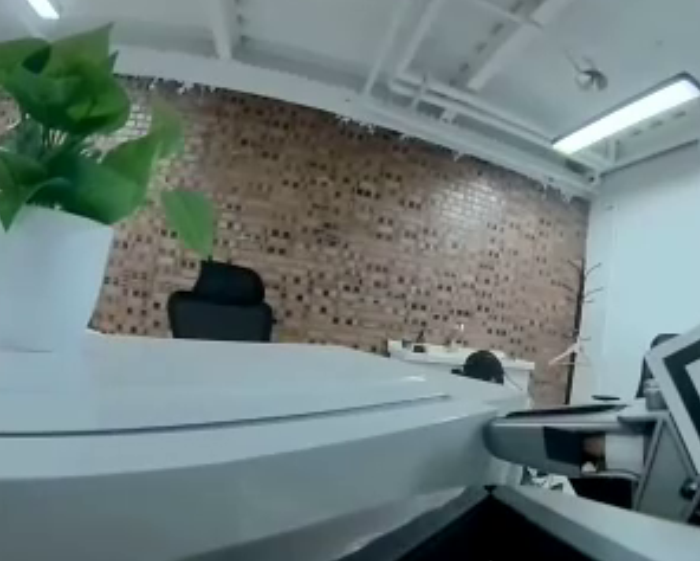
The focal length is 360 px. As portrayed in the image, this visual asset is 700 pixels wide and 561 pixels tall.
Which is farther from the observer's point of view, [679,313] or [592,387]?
[592,387]

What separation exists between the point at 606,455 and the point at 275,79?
311.3 centimetres

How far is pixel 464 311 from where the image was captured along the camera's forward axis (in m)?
2.767

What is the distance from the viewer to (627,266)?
2.292 meters

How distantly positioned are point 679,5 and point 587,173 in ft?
6.195

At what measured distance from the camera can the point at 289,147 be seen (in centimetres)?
271.5

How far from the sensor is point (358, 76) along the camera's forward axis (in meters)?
2.836

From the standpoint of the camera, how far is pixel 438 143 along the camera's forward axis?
9.282 ft

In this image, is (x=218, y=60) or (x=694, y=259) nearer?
(x=694, y=259)

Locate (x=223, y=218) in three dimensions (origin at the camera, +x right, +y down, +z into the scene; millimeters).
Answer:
(-881, -422, 2634)

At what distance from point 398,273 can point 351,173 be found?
2.694 ft

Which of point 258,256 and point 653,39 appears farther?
point 258,256

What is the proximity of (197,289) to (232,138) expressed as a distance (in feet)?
5.135

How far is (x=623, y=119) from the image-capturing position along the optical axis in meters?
1.653

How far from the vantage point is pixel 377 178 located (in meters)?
2.764

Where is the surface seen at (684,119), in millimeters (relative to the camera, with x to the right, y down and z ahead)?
(2341, -1357, 1798)

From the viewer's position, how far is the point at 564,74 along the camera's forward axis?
204.2 cm
